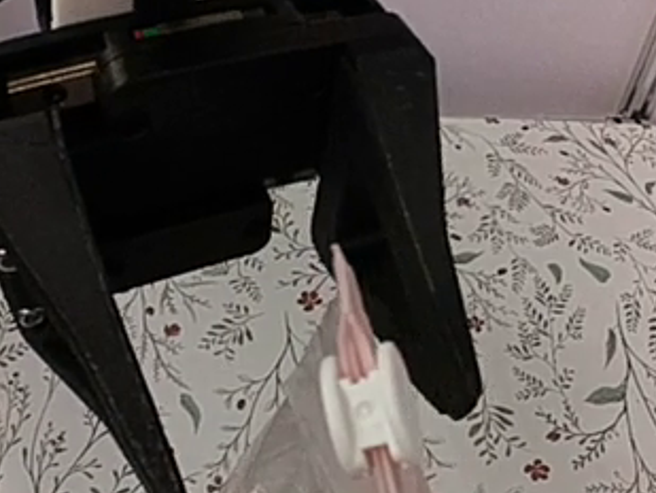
Input: Can you tell me which is farther away, the spot at pixel (x=179, y=349) or the spot at pixel (x=557, y=18)?
[1] the spot at pixel (x=179, y=349)
[2] the spot at pixel (x=557, y=18)
Output: 2
Input: The spot at pixel (x=576, y=64) closer than the spot at pixel (x=637, y=243)?
[1] No
[2] Yes
Output: 1
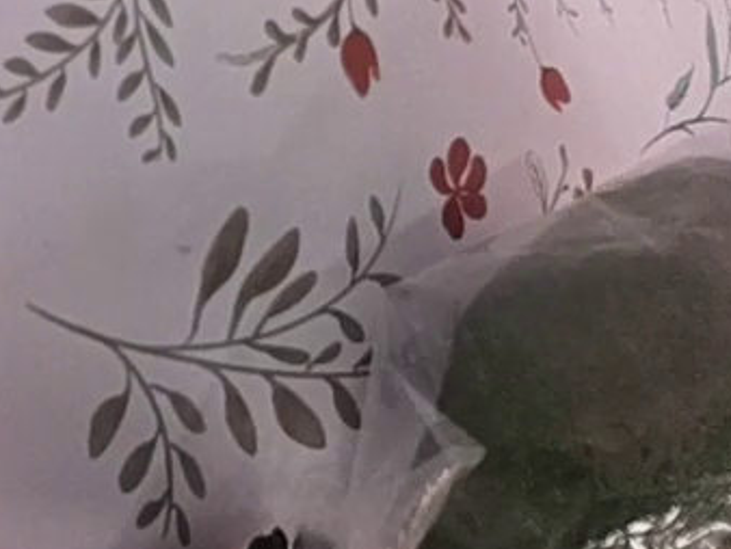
Input: Can you tell me which is farther away, the spot at pixel (x=580, y=59) or the spot at pixel (x=310, y=275)?
[1] the spot at pixel (x=580, y=59)
[2] the spot at pixel (x=310, y=275)
Output: 1
Input: The spot at pixel (x=427, y=37) closer than the spot at pixel (x=111, y=325)?
[1] No
[2] Yes
Output: 1
